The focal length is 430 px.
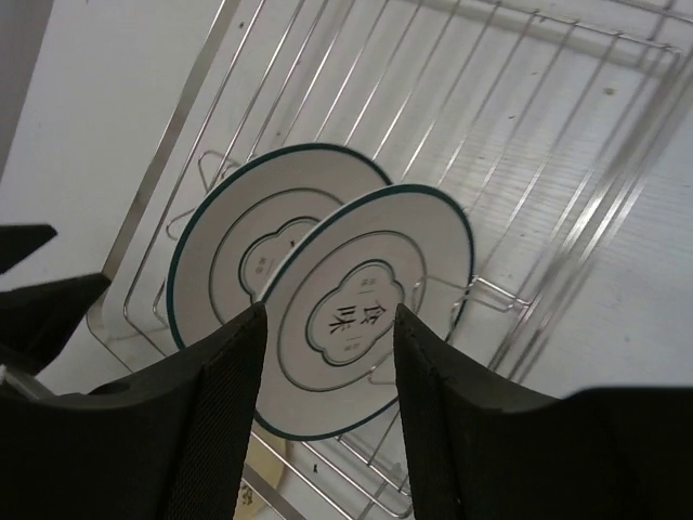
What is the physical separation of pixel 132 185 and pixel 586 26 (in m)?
0.47

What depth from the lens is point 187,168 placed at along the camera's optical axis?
18.20 inches

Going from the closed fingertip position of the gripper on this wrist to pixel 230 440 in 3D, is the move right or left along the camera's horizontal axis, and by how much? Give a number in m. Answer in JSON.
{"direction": "left", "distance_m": 0.022}

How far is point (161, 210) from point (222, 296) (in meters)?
0.26

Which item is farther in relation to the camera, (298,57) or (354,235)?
(298,57)

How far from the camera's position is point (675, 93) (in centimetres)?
29.0

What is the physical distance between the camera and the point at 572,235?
31.0 centimetres

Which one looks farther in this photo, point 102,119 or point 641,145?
point 102,119

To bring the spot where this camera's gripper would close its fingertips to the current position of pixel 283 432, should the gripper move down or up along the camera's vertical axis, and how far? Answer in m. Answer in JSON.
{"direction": "down", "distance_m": 0.082}

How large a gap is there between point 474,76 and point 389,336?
0.737ft

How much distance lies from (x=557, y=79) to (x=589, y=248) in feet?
0.43

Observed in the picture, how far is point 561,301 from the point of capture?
0.31 meters

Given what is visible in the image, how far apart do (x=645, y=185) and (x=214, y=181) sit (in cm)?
38.1

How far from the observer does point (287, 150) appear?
0.813ft

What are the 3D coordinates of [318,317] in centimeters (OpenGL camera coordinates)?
(-1.5, -2.8, -23.5)

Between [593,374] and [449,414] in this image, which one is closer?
[449,414]

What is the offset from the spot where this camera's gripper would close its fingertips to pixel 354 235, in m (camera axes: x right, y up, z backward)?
(0.010, 0.033, -0.073)

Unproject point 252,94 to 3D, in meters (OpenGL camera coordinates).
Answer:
(-0.097, 0.176, -0.434)

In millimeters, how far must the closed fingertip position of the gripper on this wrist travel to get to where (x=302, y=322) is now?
83

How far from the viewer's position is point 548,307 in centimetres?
31.4

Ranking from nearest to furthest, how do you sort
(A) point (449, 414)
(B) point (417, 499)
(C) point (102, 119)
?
1. (A) point (449, 414)
2. (B) point (417, 499)
3. (C) point (102, 119)

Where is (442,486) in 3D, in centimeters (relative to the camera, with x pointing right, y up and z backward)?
(1.6, -3.8, -7.2)

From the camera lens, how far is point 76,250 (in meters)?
0.53

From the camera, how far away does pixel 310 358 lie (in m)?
0.24

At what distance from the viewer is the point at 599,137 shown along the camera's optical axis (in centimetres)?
30.6

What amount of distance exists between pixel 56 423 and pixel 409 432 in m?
0.08

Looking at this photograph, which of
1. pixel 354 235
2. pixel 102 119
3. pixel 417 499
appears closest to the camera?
pixel 417 499
